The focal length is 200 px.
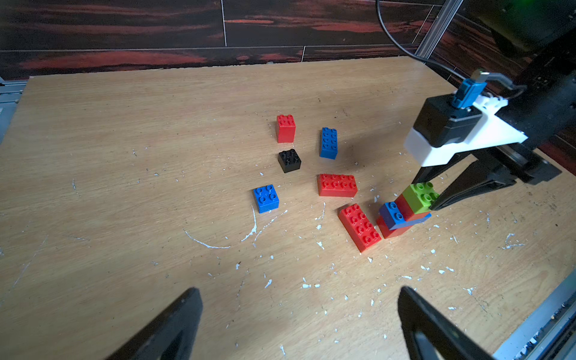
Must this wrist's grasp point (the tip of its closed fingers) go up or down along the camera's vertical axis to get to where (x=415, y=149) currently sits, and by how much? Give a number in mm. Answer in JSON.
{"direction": "up", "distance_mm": 77}

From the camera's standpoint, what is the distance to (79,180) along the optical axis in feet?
0.977

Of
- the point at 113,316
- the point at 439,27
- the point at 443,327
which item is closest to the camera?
the point at 443,327

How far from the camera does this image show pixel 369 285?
27.8cm

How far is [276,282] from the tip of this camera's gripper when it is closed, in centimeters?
18.2

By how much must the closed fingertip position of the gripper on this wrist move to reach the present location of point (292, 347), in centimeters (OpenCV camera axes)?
(-0.2, 12.5, 13.2)

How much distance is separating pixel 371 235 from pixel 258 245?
0.541ft

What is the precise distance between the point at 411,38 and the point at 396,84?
254 mm

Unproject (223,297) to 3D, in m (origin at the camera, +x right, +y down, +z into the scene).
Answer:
(-0.085, 0.131, 0.243)

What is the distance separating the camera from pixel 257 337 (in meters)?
0.227

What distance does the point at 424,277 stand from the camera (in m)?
0.296

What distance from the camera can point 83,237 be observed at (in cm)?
25.6

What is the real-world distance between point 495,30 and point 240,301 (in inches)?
14.04

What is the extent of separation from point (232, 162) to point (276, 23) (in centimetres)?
38.5

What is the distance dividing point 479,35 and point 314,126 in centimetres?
63.8

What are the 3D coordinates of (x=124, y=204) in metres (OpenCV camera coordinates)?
(-0.242, 0.031, 0.287)

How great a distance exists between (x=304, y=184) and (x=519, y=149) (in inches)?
10.00

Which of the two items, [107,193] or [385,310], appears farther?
[107,193]

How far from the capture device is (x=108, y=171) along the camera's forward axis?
312 millimetres

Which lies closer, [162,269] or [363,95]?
[162,269]

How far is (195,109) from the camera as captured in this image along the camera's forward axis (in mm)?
418

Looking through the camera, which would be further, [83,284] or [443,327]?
[83,284]

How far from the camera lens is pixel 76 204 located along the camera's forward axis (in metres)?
0.278

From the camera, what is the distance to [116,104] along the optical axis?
1.288 ft

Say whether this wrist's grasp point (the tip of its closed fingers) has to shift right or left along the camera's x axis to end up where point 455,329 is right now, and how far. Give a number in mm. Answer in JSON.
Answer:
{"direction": "right", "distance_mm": 52}

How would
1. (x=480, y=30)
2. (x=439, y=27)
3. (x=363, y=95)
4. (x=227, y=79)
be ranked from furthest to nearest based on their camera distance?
(x=439, y=27) → (x=480, y=30) → (x=363, y=95) → (x=227, y=79)

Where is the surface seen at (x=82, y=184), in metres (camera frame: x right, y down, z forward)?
(-0.309, 0.005, 0.294)
